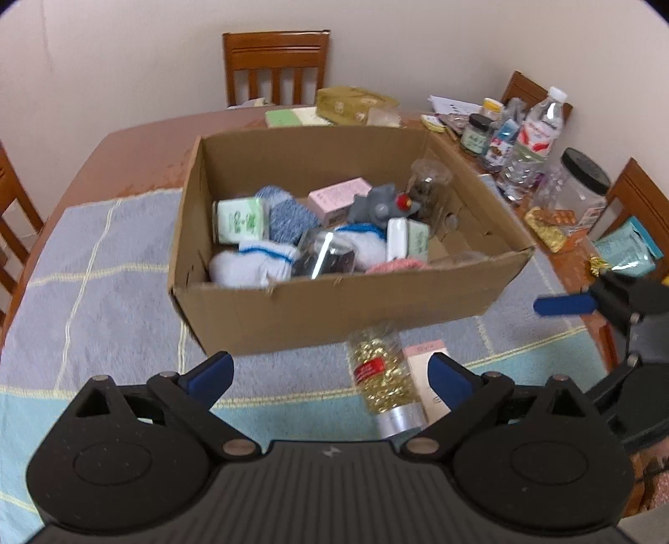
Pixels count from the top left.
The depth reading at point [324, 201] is 35.5 centimeters.
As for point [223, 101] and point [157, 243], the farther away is point [223, 101].
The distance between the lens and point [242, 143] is 31.6 centimeters.
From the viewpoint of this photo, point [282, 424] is 23.0 centimeters away.
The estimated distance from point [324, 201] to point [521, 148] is 35.2 centimeters.
